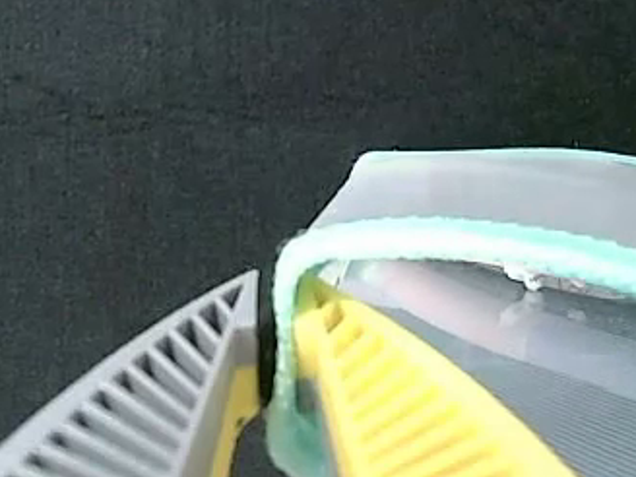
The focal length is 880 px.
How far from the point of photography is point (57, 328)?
0.27 meters

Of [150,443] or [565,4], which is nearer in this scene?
[150,443]

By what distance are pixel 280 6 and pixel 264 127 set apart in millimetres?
38

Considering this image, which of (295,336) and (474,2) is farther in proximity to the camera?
(474,2)

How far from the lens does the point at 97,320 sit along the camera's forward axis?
0.882 ft

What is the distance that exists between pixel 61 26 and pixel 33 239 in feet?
0.22

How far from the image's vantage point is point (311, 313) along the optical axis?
0.13 meters

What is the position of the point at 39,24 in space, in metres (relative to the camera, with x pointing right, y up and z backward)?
(-0.087, 0.067, -0.272)

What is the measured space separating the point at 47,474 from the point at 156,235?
0.18 meters

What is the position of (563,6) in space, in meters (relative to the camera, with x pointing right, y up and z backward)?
(0.071, 0.067, -0.252)

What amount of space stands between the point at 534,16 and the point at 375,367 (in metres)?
0.17

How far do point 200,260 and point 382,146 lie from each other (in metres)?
0.06

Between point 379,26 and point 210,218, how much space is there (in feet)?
0.25

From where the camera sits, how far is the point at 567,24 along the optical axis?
0.825 ft

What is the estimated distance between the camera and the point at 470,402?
0.10m

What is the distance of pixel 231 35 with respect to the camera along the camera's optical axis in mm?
267

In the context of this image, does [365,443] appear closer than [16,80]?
Yes

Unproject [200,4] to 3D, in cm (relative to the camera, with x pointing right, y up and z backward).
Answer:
(-3.6, 7.2, -26.8)

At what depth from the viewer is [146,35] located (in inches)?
10.60

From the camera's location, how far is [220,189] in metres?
0.27

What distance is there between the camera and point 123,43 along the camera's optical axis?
270mm
